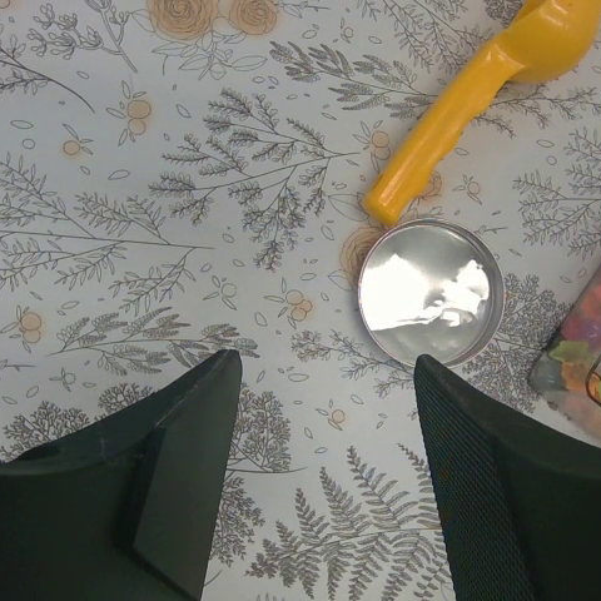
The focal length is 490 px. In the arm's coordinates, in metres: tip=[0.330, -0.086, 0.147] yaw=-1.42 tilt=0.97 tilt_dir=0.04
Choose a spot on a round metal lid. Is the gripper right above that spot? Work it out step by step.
Round metal lid: pixel (431, 288)
Going straight down, the gripper lands at: (289, 356)
Gap right in the picture ≈ 0.083 m
Gap up in the picture ≈ 0.041 m
Picture right, in the arm's axes = (cos(yaw), sin(yaw)) = (cos(-1.42), sin(-1.42)) = (0.150, -0.989)
Picture up, in the arm's axes = (-sin(yaw), cos(yaw)) = (0.989, 0.150)
Move = gap right × picture right + gap up × picture up = 0.083 × (0.150, -0.989) + 0.041 × (0.989, 0.150) = (0.053, -0.076) m
New position = tip + move = (0.330, -0.086) + (0.053, -0.076) = (0.383, -0.162) m
Distance to move = √(0.053² + (-0.076)²) = 0.093 m
Lined up (within 0.02 m)? 0.093 ≥ 0.02, so no
